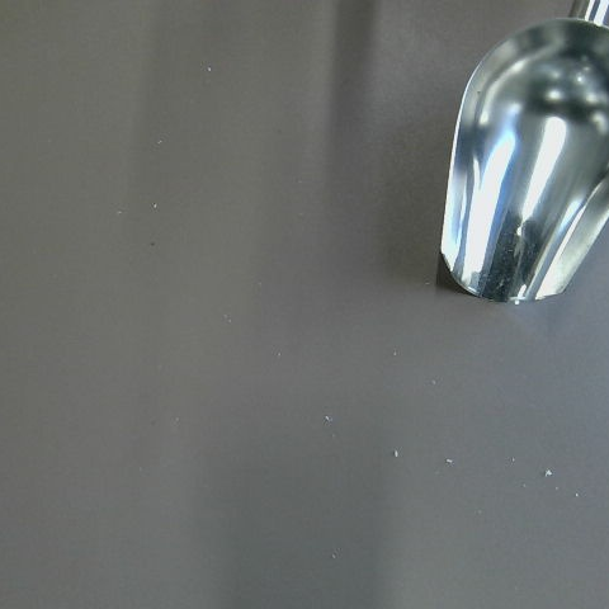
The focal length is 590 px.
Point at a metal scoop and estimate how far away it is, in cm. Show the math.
Pixel: (560, 108)
Opposite edges: (462, 286), (605, 27)
Apparent size = √((605 − 462)² + (286 − 27)²) = 296 px
Real size ≈ 14.7 cm
Depth = focal length × real size / apparent size = 590 × 14.7 / 296 = 29.3 cm
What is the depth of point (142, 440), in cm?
34.7
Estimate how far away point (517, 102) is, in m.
0.319
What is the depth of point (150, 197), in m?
0.369
